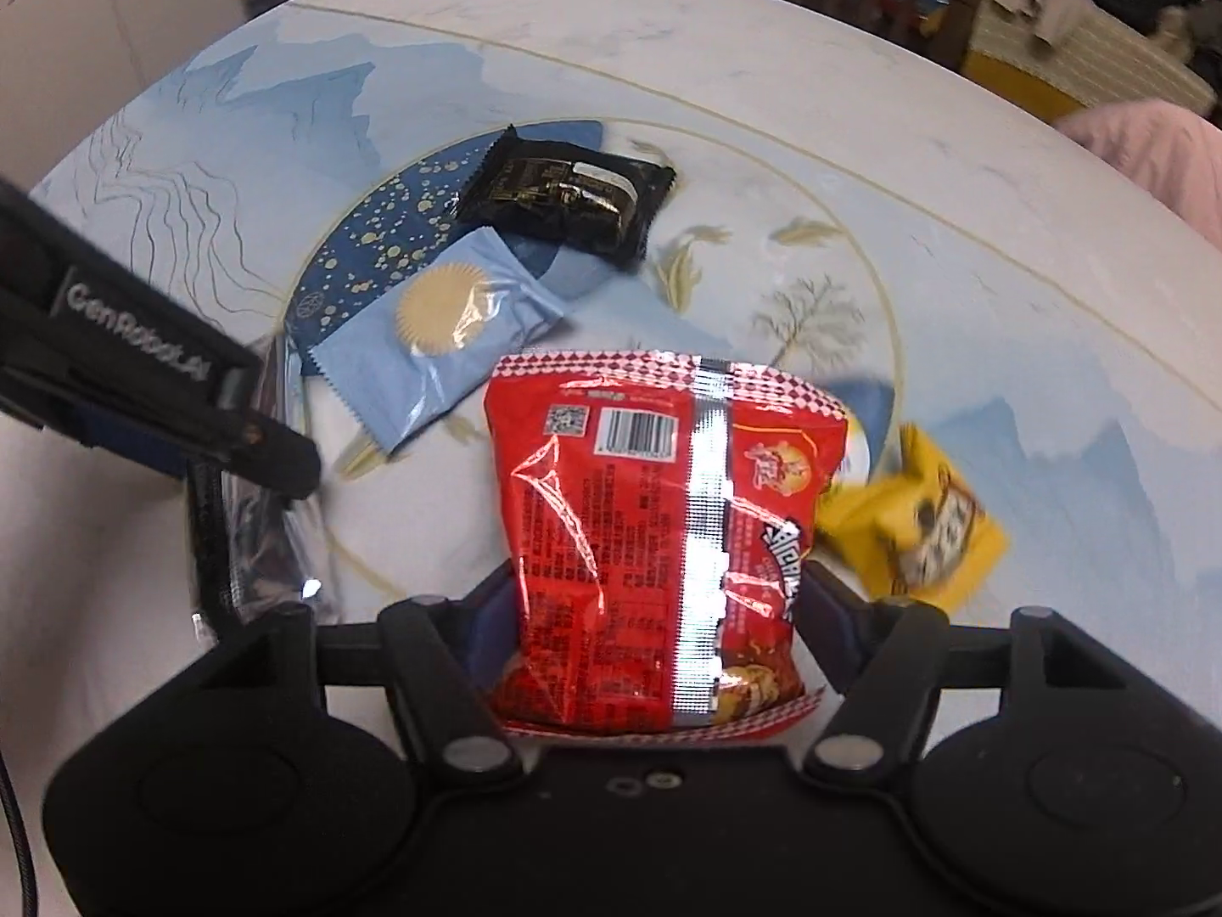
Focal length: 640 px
**If objects in the photo were listed from top to bottom, which of the yellow packet at pixel (916,534) or the brown Oreo packet at pixel (563,193) would come later?**
the yellow packet

**Were the photo reflected across its vertical midline, where would the yellow packet at pixel (916,534) end up, right or left?**
left

**Should I tell a person facing the camera to turn to their left from the brown Oreo packet at pixel (563,193) to find the yellow packet at pixel (916,534)?**
yes

**Which is nearer to bumping into the bottom border of the picture: the yellow packet at pixel (916,534) or the brown Oreo packet at pixel (563,193)?**
the yellow packet

